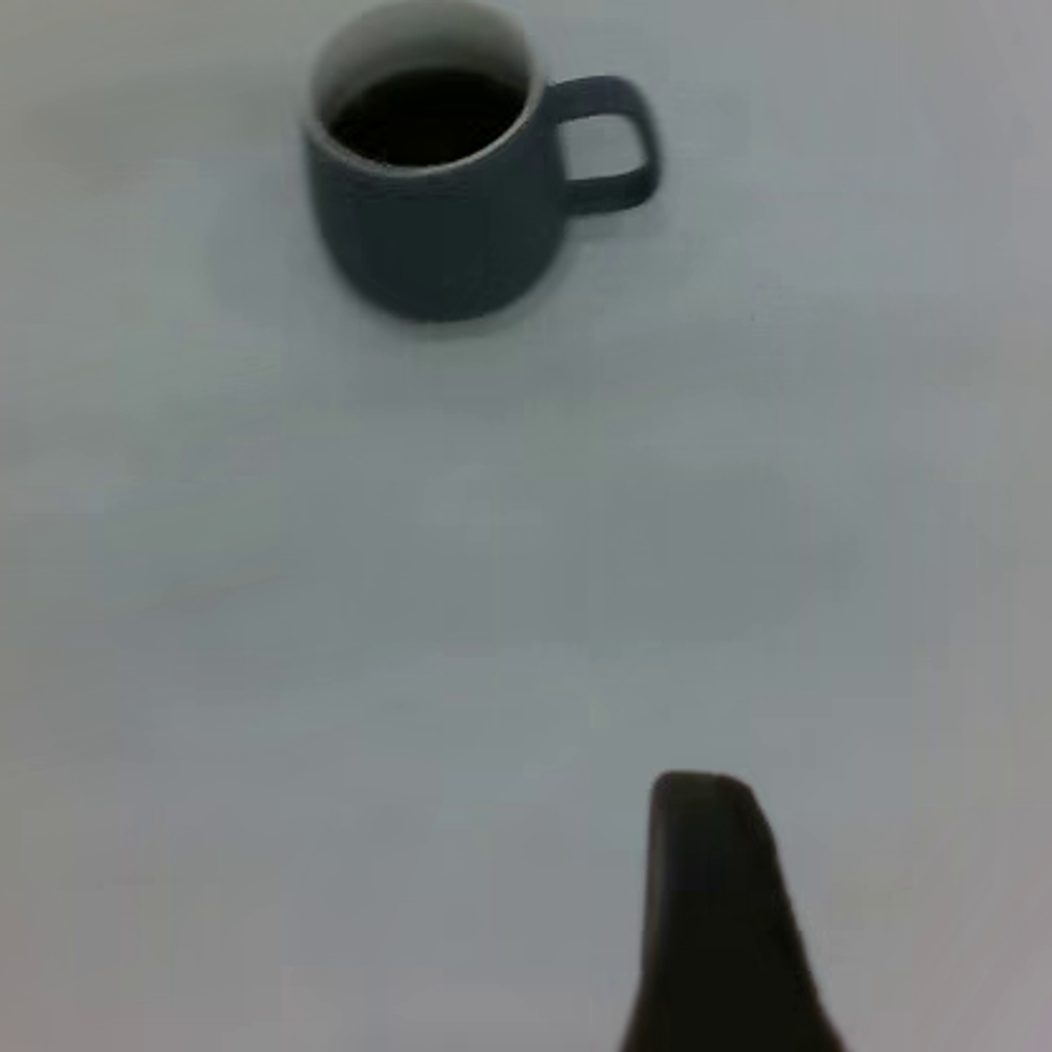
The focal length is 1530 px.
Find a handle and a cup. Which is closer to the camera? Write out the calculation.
Handle: at (582, 97), depth ≈ 58.7 cm
Cup: at (446, 198), depth ≈ 50.1 cm
Compare the depths: 50.1 < 58.7
Closer to the camera: cup
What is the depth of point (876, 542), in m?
0.510
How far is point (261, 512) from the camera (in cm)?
53.4
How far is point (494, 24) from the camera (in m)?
0.533
